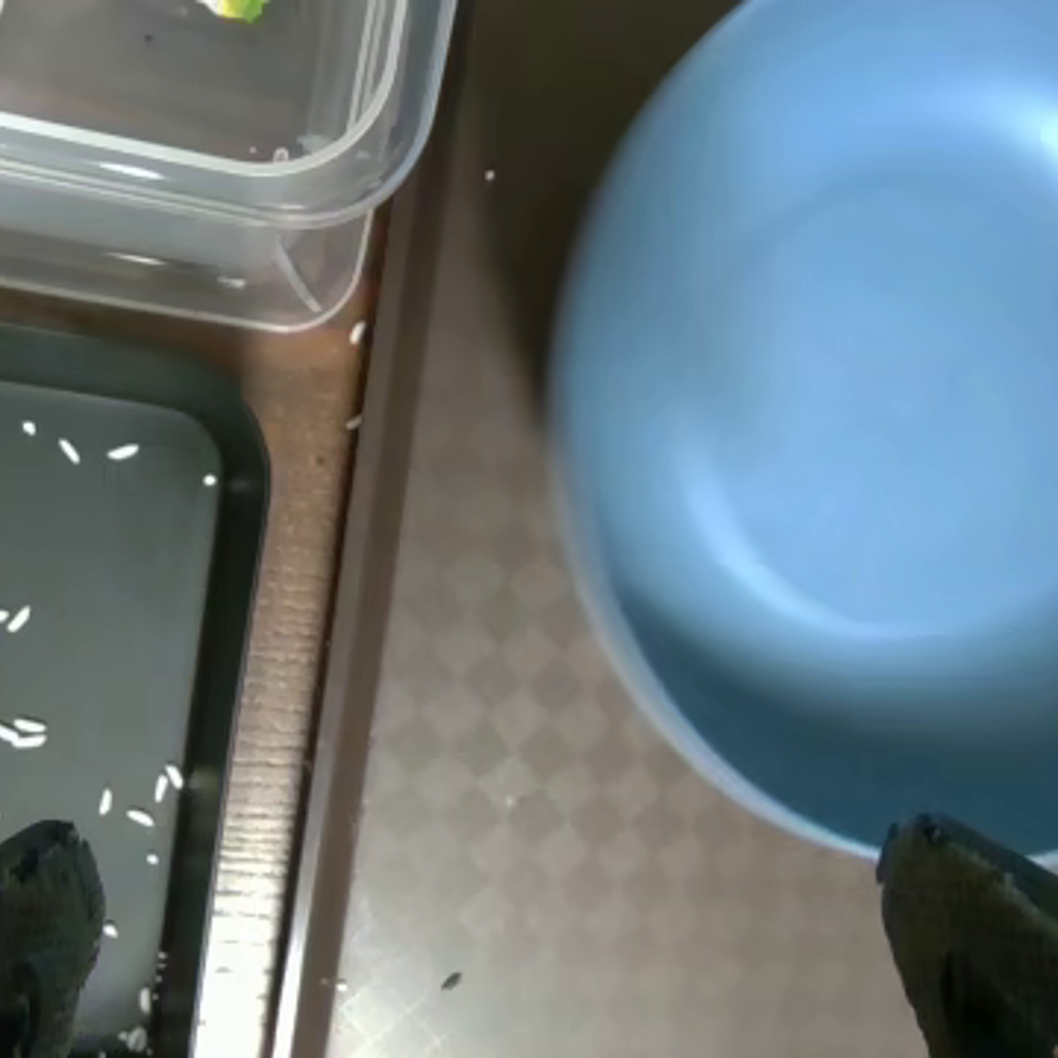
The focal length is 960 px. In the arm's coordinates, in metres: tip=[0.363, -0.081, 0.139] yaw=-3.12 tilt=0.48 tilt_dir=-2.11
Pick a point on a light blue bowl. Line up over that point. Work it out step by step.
Light blue bowl: pixel (968, 603)
Going straight down, the gripper lands at: (319, 634)
Gap right in the picture: about 0.168 m
Gap up in the picture: about 0.007 m
Picture right, in the arm's axes = (cos(yaw), sin(yaw)) = (cos(-3.12), sin(-3.12)) = (-1.000, -0.022)
Picture up, in the arm's axes = (-sin(yaw), cos(yaw)) = (0.022, -1.000)
Move = gap right * picture right + gap up * picture up = 0.168 * (-1.000, -0.022) + 0.007 * (0.022, -1.000) = (-0.168, -0.011) m
Target = tip + move = (0.363, -0.081) + (-0.168, -0.011) = (0.195, -0.092) m
Distance to move = sqrt((-0.168)^2 + (-0.011)^2) = 0.168 m
Lined up already (within 0.02 m)? 0.168 >= 0.02, so no
